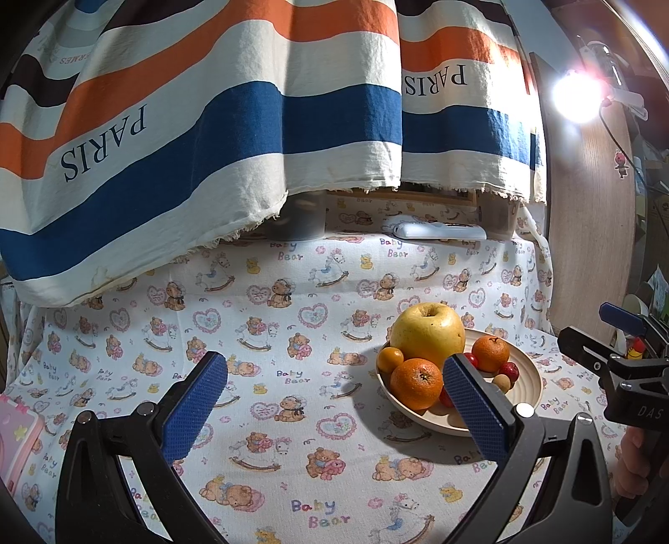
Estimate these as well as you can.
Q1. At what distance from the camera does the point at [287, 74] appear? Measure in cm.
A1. roughly 19.8 centimetres

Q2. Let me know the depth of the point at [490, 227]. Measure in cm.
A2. roughly 38.7 centimetres

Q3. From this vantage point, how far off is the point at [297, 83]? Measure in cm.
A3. roughly 20.9 centimetres

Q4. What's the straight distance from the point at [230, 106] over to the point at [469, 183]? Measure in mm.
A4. roughly 281 millimetres

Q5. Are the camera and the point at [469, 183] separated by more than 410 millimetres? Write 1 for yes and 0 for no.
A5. 0

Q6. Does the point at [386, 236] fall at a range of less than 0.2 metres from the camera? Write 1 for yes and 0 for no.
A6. 0

